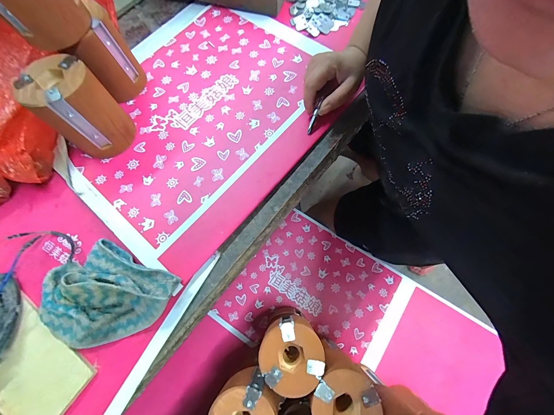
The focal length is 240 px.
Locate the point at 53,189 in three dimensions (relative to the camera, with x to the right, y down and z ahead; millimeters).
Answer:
(-310, -25, 338)

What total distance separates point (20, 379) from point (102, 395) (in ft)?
0.292

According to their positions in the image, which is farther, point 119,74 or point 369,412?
point 119,74

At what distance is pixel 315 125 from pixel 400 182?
142mm

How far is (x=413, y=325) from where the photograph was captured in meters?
0.488

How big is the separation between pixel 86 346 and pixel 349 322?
0.417m

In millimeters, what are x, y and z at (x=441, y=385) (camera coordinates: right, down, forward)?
(298, 323, 444)

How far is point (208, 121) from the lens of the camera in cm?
36.7

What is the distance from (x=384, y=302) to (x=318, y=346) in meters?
0.255

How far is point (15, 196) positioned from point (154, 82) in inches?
9.97

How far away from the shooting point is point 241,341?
1.571 feet

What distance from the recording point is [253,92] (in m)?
0.380

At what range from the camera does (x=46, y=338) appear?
0.270 meters

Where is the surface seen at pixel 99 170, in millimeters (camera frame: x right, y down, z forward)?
(-247, -52, 341)

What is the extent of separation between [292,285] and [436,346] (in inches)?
11.55

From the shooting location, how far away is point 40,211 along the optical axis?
1.094 feet

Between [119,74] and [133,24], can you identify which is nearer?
[119,74]

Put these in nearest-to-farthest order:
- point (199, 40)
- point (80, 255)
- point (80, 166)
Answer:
point (80, 255)
point (80, 166)
point (199, 40)

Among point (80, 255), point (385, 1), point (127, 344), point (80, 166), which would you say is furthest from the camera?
point (80, 166)

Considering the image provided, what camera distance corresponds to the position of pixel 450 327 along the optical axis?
466 millimetres

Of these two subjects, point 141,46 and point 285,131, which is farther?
point 141,46

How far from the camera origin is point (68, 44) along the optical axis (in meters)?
0.294

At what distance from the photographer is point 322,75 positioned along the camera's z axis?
1.029ft
